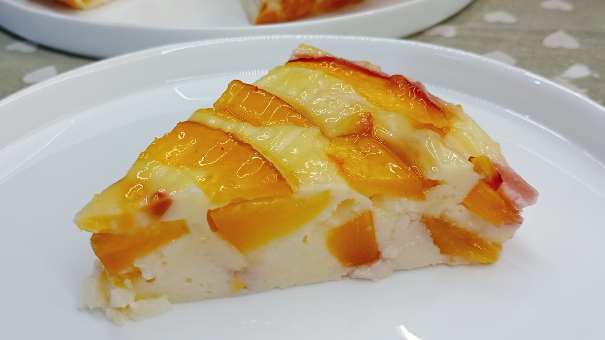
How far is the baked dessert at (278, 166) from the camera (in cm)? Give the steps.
Edge pixels: (74, 221), (502, 154)
Actual span ~ 11.0 cm
Apparent span = sqrt((502 - 74)**2 + (221 - 154)**2) = 433 px
Focal length ~ 660 px
Distance from the camera = focal length * actual span / apparent span = 660 * 11.0 / 433 = 16.8 cm
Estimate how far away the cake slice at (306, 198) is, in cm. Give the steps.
Edge pixels: (75, 221), (504, 155)
Actual span ~ 11.0 cm
Apparent span = sqrt((504 - 75)**2 + (221 - 155)**2) = 434 px
Distance from the camera = focal length * actual span / apparent span = 660 * 11.0 / 434 = 16.7 cm
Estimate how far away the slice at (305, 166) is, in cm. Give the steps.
Edge pixels: (75, 222), (503, 154)
Actual span ~ 11.0 cm
Apparent span = sqrt((503 - 75)**2 + (222 - 154)**2) = 433 px
Distance from the camera = focal length * actual span / apparent span = 660 * 11.0 / 433 = 16.8 cm
